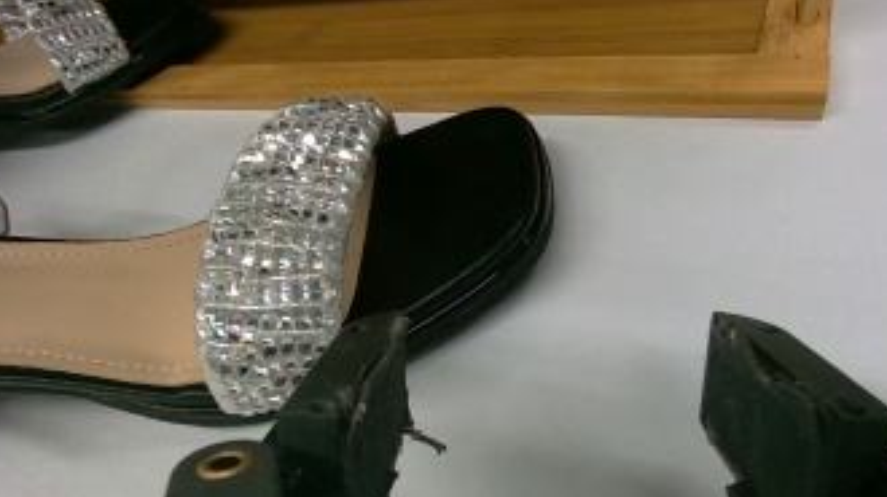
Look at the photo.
- need distance the tan insole near (76, 307) to the rhinestone toe strap near (270, 283)
(Unit: centimetres)
= 7.3
